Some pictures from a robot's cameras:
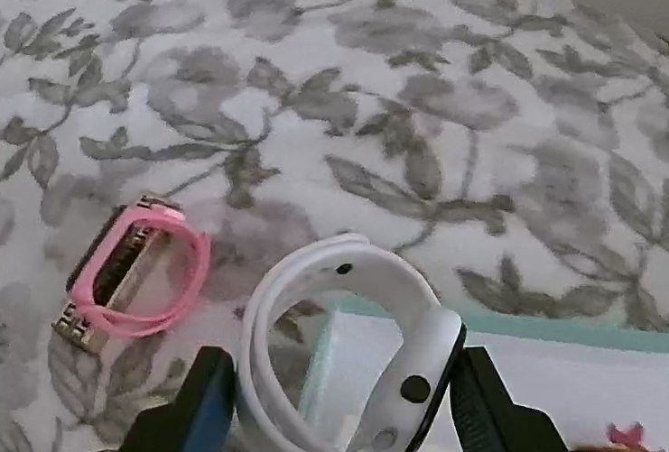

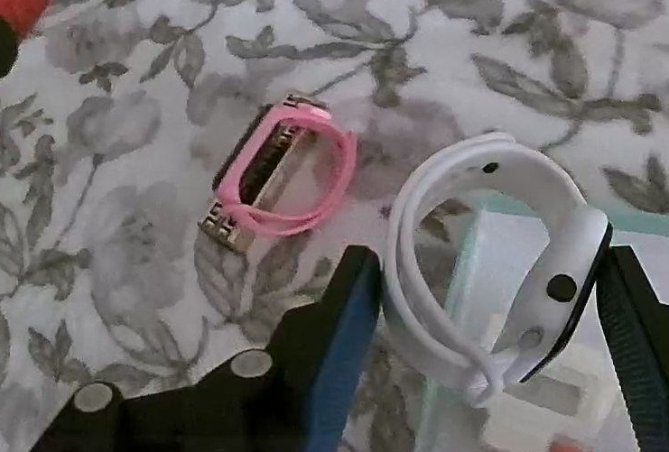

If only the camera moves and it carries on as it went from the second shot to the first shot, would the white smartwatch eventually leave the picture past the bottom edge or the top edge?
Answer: the bottom edge
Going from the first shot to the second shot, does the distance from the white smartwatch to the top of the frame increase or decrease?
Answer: decrease
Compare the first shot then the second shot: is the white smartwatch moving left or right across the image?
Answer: right
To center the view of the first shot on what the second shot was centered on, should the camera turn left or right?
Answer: left
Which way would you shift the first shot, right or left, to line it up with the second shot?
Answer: right
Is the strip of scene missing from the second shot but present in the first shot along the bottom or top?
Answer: top
